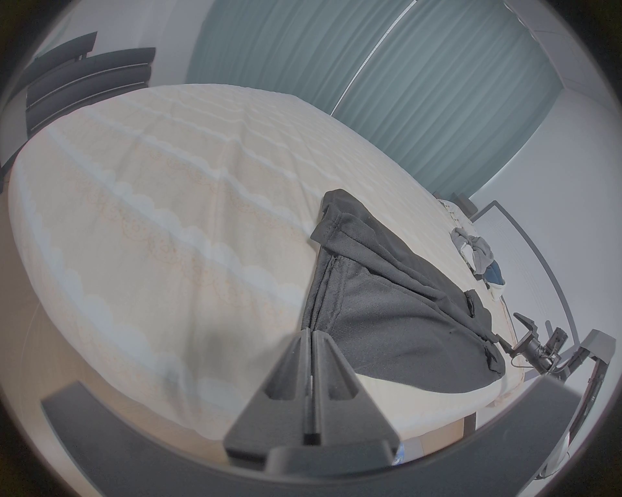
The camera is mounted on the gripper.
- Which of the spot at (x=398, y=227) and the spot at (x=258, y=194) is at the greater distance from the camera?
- The spot at (x=398, y=227).
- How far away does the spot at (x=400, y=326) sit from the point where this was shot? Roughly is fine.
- 0.14 m.
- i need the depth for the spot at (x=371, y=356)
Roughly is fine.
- 0.11 m.
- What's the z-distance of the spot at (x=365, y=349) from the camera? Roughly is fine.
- 0.11 m.
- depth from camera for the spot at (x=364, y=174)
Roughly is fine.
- 0.40 m.
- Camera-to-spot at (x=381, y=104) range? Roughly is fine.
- 1.08 m.
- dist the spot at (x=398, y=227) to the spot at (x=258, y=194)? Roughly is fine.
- 0.26 m.
